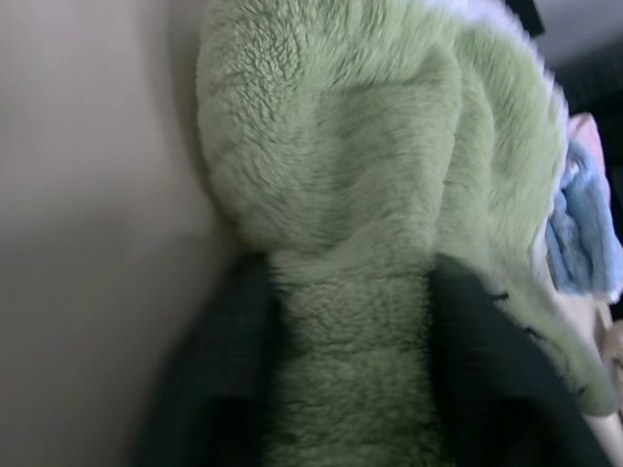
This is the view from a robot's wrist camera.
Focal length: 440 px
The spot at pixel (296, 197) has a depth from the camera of four inches.
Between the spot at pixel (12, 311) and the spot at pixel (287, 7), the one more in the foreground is the spot at pixel (12, 311).
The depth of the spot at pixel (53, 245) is three inches.
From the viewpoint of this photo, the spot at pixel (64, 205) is three inches away.
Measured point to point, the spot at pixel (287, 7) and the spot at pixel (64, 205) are two inches apart.
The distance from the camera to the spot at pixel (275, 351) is three inches.
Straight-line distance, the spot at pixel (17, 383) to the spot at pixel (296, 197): two inches.
